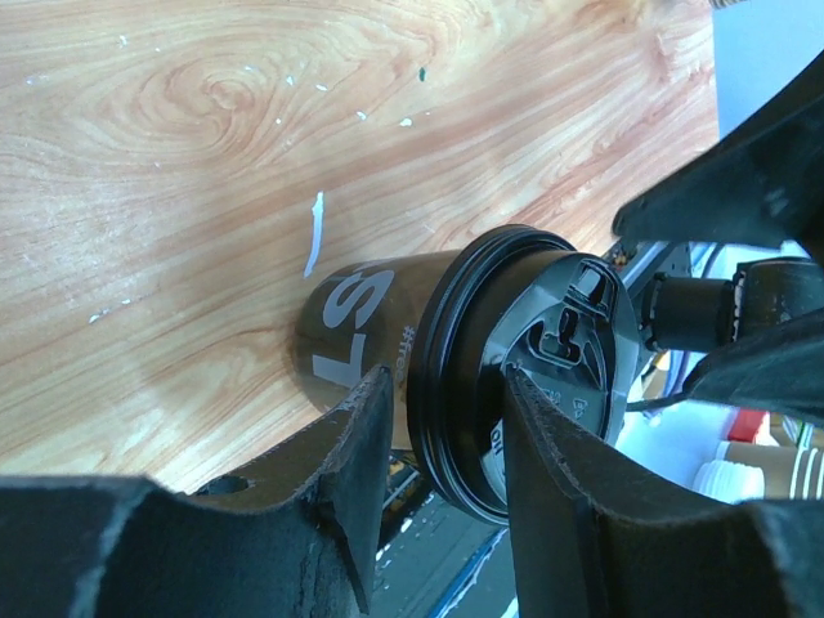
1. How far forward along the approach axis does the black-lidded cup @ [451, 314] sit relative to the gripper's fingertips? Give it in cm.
0.8 centimetres
